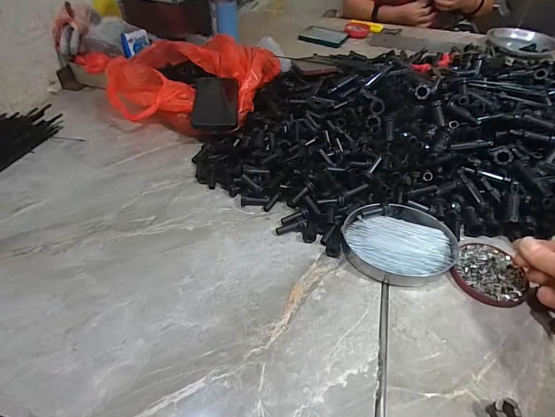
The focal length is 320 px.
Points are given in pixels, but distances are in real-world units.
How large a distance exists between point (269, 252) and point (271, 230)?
1.41 inches

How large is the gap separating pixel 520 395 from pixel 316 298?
206mm

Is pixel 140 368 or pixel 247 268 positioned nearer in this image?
pixel 140 368

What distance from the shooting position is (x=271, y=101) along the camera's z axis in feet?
2.029

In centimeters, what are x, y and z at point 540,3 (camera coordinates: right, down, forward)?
(117.3, -91.5, 143.4)

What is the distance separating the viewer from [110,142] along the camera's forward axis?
54.5cm

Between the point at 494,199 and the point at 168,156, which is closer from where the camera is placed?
the point at 494,199

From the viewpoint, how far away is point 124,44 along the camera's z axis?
0.667m

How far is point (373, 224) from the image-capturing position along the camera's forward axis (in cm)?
42.3

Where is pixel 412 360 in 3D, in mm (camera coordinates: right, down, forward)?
(134, 151, 319)

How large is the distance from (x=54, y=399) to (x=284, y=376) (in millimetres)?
207

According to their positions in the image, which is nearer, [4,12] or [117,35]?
[4,12]

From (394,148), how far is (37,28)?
0.660m

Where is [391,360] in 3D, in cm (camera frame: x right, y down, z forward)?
(11.3, 15.1, 31.9)

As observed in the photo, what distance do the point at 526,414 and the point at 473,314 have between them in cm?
9.6

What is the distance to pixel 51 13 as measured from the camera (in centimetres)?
59.7

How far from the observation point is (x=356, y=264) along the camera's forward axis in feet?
1.290

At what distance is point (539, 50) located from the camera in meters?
0.867

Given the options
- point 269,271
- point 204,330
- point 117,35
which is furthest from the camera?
point 117,35

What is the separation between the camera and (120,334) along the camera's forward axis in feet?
1.073

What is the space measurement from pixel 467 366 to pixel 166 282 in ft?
1.077

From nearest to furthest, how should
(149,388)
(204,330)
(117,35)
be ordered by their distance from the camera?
1. (149,388)
2. (204,330)
3. (117,35)

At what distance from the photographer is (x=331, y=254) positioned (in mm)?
398
